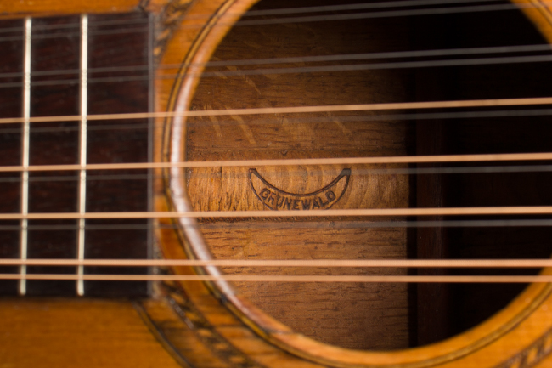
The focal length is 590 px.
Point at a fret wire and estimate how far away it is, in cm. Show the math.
Pixel: (81, 147)
Edges: (79, 295), (84, 14)
Apparent span = sqrt((84 - 79)**2 + (295 - 14)**2) = 281 px
Actual span ~ 5.1 cm
Depth = focal length * actual span / apparent span = 590 * 5.1 / 281 = 10.7 cm
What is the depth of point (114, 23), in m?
0.11
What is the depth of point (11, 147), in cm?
10.6
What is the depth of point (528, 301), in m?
0.10
